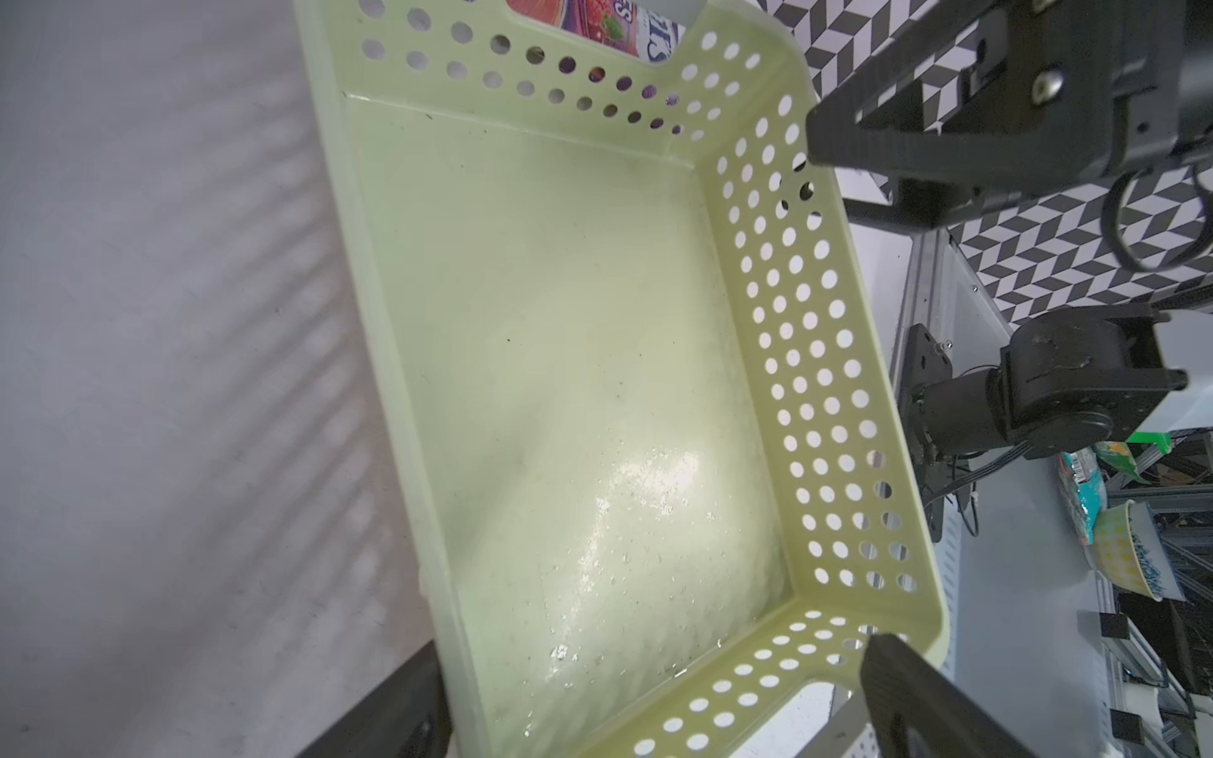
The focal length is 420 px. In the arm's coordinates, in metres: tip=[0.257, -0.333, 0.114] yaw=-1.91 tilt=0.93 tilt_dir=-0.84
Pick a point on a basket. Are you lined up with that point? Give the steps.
Basket: at (671, 541)
Going straight down, the gripper lands at: (514, 603)
Gap right in the image: about 0.078 m
Gap up in the image: about 0.023 m
Image right, in the arm's axes = (cos(yaw), sin(yaw)) = (cos(-1.91), sin(-1.91)) = (-0.333, -0.943)
Image up, in the arm's axes = (-sin(yaw), cos(yaw)) = (0.943, -0.333)
Move = gap right * image right + gap up * image up = 0.078 * (-0.333, -0.943) + 0.023 * (0.943, -0.333) = (-0.004, -0.081) m
Goal = tip + move = (0.257, -0.333) + (-0.004, -0.081) = (0.253, -0.414) m
Distance to move = sqrt((-0.004)^2 + (-0.081)^2) = 0.081 m
Lined up (within 0.02 m)? 0.081 >= 0.02, so no
